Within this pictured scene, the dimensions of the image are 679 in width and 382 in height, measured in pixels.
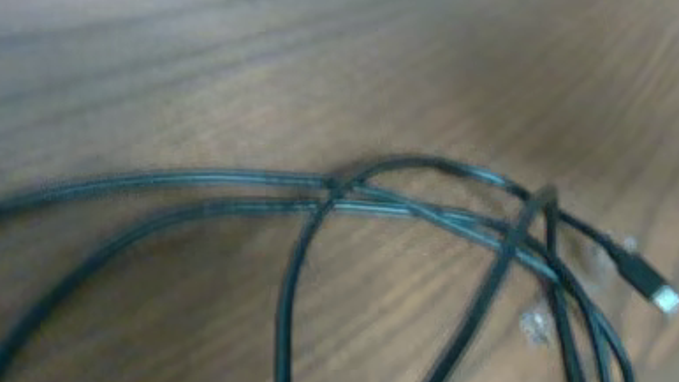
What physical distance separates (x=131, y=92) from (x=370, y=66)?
0.324 feet

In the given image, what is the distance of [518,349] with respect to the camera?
0.21 m

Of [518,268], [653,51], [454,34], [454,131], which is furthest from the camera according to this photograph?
[653,51]

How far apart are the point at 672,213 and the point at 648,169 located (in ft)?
0.08

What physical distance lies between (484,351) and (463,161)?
83 mm

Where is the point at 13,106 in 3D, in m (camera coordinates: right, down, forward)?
(-0.105, -0.027, 0.195)

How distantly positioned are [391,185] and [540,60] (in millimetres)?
124

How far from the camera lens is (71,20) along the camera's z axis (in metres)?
0.22

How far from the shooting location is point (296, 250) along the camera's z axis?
20.1 cm

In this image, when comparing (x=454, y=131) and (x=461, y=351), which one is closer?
(x=461, y=351)

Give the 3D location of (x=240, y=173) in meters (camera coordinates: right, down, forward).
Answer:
(-0.035, -0.006, 0.208)

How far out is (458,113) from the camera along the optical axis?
0.26m

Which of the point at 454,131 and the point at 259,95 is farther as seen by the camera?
the point at 454,131

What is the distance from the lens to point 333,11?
26.2 centimetres

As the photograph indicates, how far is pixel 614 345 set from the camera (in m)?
0.22

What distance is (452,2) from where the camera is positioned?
0.29 m

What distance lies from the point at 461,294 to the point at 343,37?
12.3cm

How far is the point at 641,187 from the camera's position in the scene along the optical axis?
0.897ft

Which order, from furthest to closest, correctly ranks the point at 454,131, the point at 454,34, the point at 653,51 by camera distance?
the point at 653,51, the point at 454,34, the point at 454,131

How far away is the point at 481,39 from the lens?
286 mm

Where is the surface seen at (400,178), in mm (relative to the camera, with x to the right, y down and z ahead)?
(25, -5, 230)

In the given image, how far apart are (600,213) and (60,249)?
8.63 inches

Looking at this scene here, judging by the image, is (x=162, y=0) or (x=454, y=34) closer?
(x=162, y=0)
